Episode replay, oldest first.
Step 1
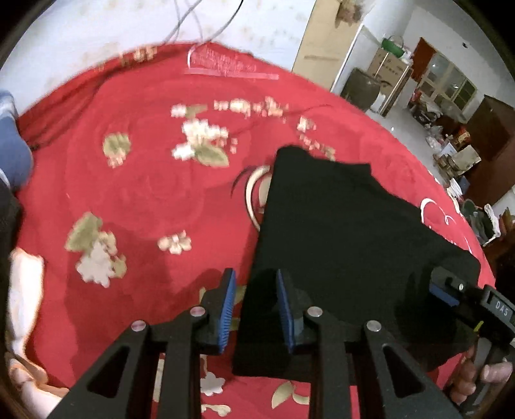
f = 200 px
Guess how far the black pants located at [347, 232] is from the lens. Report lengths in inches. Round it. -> 6 inches.
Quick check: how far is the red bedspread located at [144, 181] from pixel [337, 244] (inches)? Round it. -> 7 inches.
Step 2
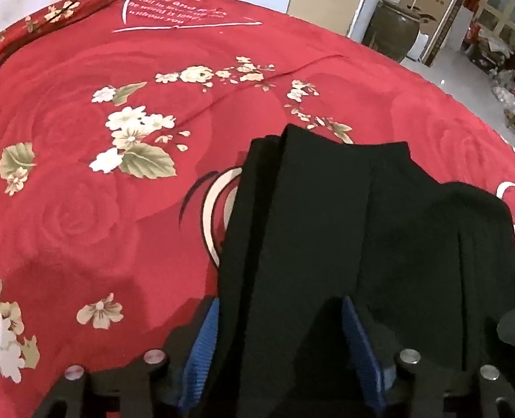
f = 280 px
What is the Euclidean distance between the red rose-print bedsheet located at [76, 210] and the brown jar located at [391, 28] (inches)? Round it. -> 75 inches.
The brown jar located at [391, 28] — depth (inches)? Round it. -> 54 inches.
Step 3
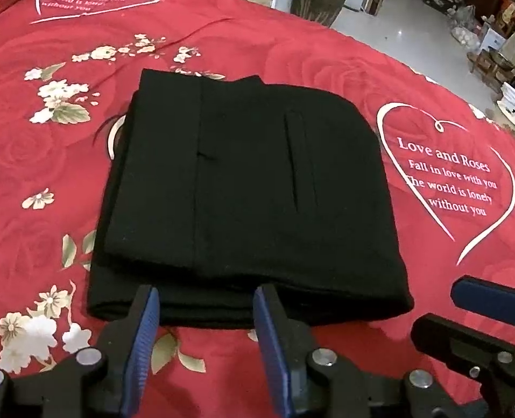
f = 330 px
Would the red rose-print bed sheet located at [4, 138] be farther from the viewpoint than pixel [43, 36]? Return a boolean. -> False
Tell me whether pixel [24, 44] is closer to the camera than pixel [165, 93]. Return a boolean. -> False
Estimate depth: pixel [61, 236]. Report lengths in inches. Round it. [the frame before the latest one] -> 5 inches.
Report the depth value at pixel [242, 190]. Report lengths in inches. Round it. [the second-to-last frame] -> 6 inches.
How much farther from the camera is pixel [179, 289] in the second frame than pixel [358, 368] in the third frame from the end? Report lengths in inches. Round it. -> 3 inches.
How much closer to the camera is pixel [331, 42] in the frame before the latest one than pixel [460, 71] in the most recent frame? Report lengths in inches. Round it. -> 70 inches.
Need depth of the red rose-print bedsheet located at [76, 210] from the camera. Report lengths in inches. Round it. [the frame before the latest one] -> 6 inches.
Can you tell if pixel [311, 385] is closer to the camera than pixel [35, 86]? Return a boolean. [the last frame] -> True
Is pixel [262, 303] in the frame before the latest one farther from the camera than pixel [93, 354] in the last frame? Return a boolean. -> True
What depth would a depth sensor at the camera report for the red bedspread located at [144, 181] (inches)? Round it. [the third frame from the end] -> 6 inches.
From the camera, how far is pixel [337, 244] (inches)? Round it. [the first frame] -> 6 inches.
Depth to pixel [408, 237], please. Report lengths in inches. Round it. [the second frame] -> 5 inches.
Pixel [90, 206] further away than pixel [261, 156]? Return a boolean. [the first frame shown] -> False
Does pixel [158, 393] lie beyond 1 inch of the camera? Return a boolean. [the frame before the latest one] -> True
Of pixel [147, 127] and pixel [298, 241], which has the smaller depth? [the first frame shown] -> Pixel [298, 241].
